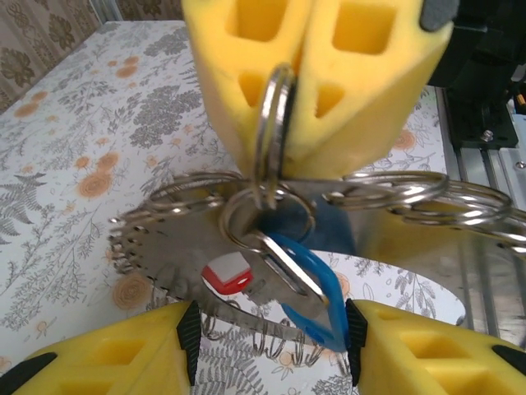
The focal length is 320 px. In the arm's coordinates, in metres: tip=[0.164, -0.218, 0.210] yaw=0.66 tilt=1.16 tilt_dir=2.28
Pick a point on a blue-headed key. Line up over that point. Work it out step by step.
Blue-headed key: at (316, 288)
Where the gripper would land: below the picture
Gap right in the picture ≈ 0.014 m
Gap up in the picture ≈ 0.000 m
Picture right, in the arm's axes = (cos(yaw), sin(yaw)) = (cos(0.66), sin(0.66)) = (0.790, 0.613)
Picture up, in the arm's axes = (-sin(yaw), cos(yaw)) = (-0.613, 0.790)
Move = gap right · picture right + gap up · picture up = 0.014 · (0.790, 0.613) + 0.000 · (-0.613, 0.790) = (0.011, 0.009) m
Goal = tip + move = (0.164, -0.218) + (0.011, 0.009) = (0.175, -0.209) m
Length of the move = √(0.011² + 0.009²) = 0.014 m
Lined up before the move (within 0.02 m)? 0.014 < 0.02, so yes
